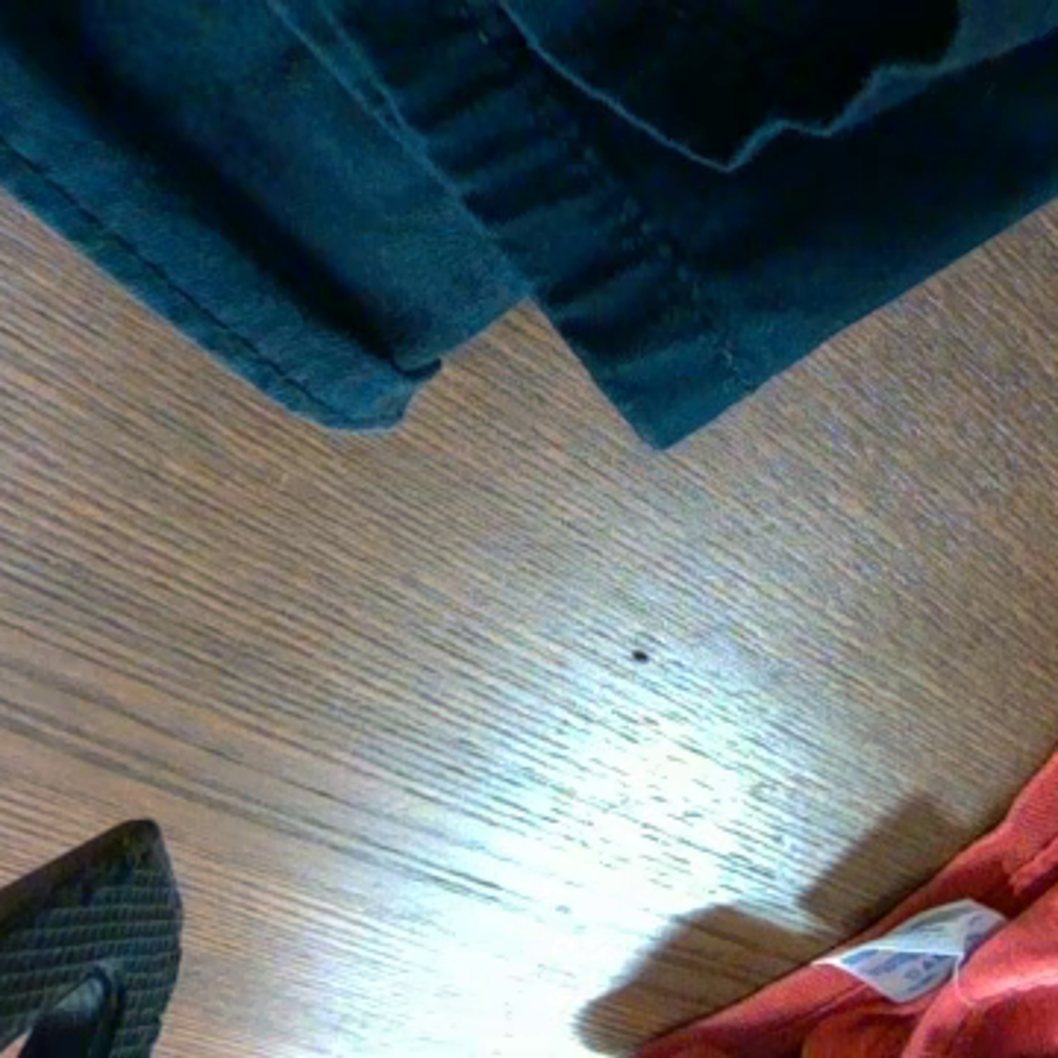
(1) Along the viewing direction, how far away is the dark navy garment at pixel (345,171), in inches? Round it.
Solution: Maybe 4 in.
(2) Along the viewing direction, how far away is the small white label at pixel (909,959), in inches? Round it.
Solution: Maybe 8 in.
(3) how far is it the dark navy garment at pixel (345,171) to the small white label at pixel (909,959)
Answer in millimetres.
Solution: The distance is about 189 mm.
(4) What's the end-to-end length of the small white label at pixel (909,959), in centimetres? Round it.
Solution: 3 cm end to end.
